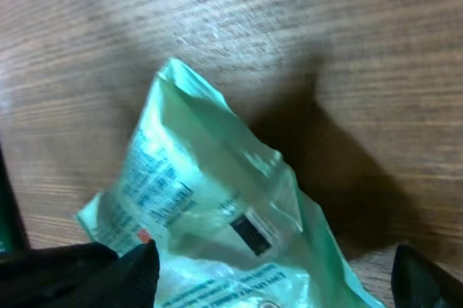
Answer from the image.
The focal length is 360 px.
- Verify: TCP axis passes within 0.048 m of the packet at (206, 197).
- yes
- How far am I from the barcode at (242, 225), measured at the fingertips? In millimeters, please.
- That's about 17 mm.
